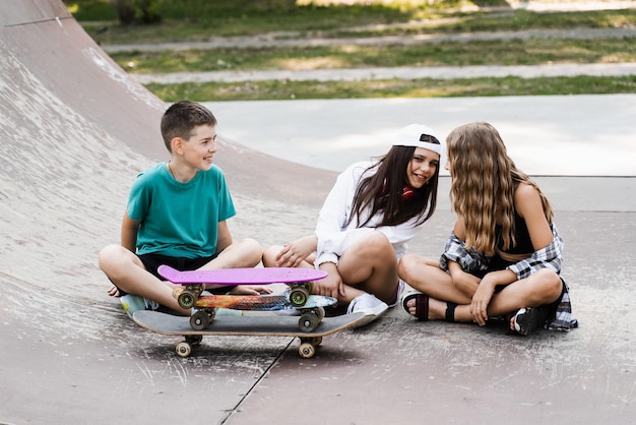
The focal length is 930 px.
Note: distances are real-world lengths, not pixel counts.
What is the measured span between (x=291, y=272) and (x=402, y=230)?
0.75 metres

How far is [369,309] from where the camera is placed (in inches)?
152

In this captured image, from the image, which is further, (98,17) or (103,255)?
(98,17)

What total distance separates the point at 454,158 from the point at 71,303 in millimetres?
1752

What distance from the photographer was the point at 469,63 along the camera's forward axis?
14.4 m

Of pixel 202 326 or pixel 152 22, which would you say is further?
pixel 152 22

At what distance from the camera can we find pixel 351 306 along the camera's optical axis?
3.90 metres

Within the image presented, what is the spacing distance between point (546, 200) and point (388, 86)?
8.54 metres

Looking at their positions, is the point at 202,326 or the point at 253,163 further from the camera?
the point at 253,163

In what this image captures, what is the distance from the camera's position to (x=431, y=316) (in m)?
3.97

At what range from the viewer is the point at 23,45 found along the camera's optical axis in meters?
6.66

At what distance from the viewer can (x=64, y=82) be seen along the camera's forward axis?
6.75 meters

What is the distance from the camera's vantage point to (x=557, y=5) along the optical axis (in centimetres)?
2305

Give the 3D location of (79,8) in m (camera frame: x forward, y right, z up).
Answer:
(30.23, -7.77, 6.64)

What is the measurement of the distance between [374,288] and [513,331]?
0.63 m

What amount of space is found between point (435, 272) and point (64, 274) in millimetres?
1761

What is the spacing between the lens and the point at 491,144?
375cm

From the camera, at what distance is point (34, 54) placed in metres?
6.70

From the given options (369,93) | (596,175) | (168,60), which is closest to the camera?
(596,175)

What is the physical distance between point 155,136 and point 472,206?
3.64 meters

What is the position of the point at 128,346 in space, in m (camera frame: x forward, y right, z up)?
(3.66, -0.75, -0.53)

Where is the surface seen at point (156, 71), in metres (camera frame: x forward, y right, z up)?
(15.14, -2.63, 2.30)

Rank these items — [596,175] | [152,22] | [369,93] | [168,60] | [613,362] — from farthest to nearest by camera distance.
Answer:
1. [152,22]
2. [168,60]
3. [369,93]
4. [596,175]
5. [613,362]
